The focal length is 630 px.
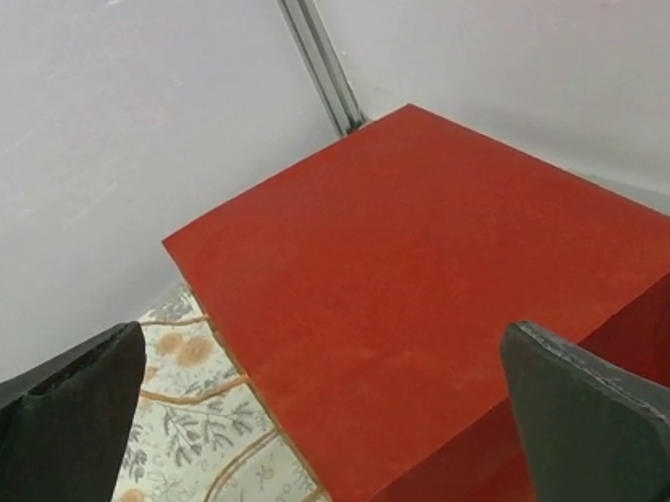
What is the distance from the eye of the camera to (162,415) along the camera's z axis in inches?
22.97

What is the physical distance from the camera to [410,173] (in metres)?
0.504

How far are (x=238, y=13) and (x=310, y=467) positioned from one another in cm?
56.4

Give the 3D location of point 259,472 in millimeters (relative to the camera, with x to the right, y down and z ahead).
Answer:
(-61, 176, 500)

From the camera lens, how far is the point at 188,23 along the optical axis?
2.289ft

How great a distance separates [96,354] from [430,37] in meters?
0.604

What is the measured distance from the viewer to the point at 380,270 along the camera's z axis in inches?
16.88

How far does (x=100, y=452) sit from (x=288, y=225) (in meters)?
0.380

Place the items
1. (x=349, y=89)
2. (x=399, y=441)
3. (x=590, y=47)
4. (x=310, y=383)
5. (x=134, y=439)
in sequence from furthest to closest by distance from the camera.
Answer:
(x=349, y=89) → (x=134, y=439) → (x=590, y=47) → (x=310, y=383) → (x=399, y=441)

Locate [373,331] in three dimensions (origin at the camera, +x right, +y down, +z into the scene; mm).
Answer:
(24, 50, 389)

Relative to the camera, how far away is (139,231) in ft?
2.437

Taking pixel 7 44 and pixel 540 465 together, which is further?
pixel 7 44

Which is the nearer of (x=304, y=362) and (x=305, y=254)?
(x=304, y=362)

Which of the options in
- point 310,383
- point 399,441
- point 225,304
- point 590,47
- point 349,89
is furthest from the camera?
point 349,89

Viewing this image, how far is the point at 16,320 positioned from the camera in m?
0.685

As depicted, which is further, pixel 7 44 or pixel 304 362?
pixel 7 44

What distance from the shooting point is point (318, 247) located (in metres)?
0.465

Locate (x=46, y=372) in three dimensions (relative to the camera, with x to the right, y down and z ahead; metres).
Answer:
(-0.050, 0.021, 0.107)

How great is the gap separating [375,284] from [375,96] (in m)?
0.448

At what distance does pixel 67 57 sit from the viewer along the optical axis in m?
0.633

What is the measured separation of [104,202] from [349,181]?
32.7cm

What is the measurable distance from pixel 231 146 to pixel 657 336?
0.546 metres

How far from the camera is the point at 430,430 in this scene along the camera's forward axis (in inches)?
13.01
